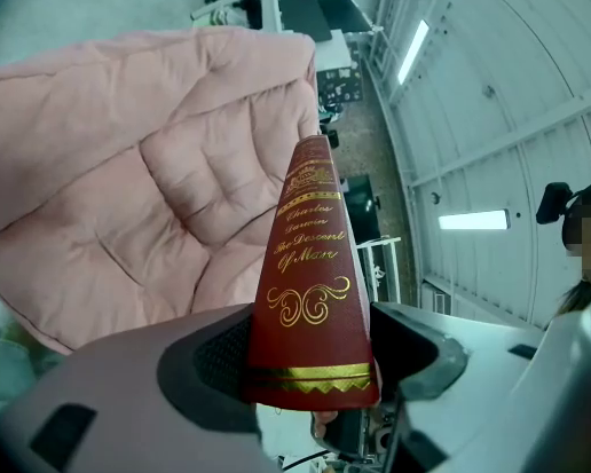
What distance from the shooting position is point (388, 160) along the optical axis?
2962mm

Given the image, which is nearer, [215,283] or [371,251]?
[215,283]

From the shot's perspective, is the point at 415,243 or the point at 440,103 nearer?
the point at 440,103

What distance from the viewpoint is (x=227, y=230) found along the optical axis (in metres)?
0.501

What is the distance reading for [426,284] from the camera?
9.328 ft

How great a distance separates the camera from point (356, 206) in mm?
2827

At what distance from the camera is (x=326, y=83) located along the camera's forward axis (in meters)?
0.764

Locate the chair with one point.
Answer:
(121, 182)

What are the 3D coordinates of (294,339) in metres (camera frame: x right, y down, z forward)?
(-0.001, 0.044, 0.069)

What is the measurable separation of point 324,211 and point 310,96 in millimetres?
482

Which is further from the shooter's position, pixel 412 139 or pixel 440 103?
pixel 412 139

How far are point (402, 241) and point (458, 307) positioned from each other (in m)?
1.590

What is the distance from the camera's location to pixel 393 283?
8.992 feet

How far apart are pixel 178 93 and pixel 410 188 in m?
3.700

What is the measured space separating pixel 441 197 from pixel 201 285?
3.262 meters

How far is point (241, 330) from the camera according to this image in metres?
0.076

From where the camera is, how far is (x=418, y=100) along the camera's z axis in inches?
79.21

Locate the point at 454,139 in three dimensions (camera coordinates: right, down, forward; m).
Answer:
(2.178, -1.319, 1.580)
